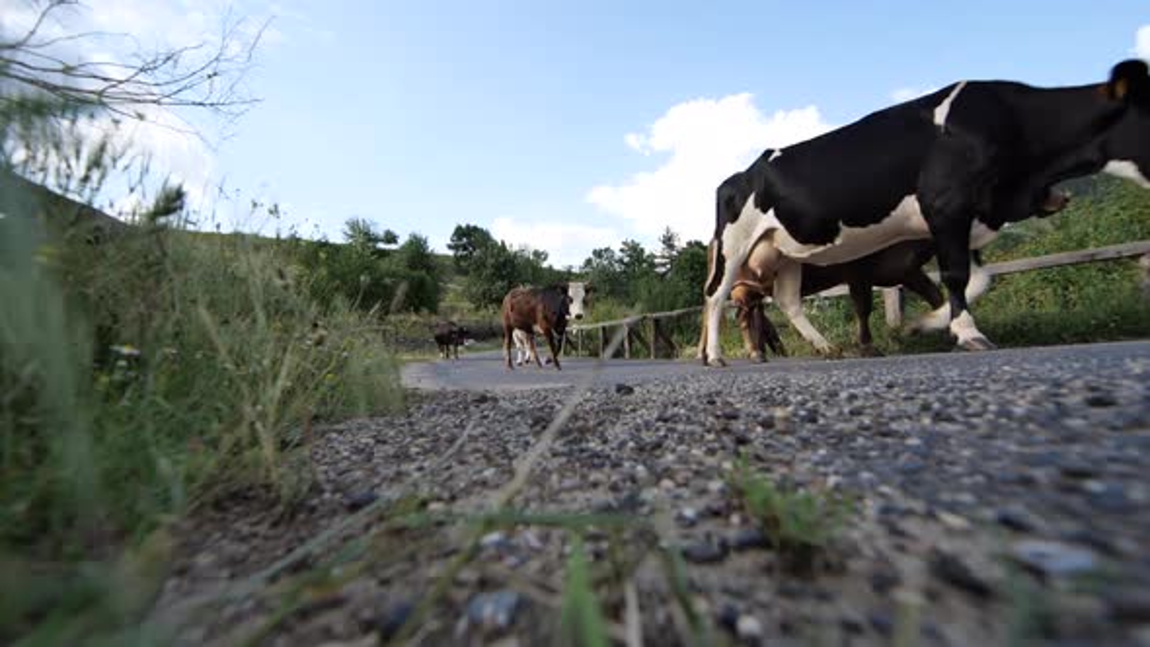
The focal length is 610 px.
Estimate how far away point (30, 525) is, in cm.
33.7
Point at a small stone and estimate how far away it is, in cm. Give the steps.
Pixel: (1053, 558)
Edges: (1012, 552), (1094, 564)
Apparent size = sqrt((1094 - 1012)^2 + (564 - 552)^2) = 83 px
True size ≈ 4.0 cm
Depth = focal length * true size / apparent size = 610 * 4.0 / 83 = 29.4 cm
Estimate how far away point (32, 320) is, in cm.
34.2
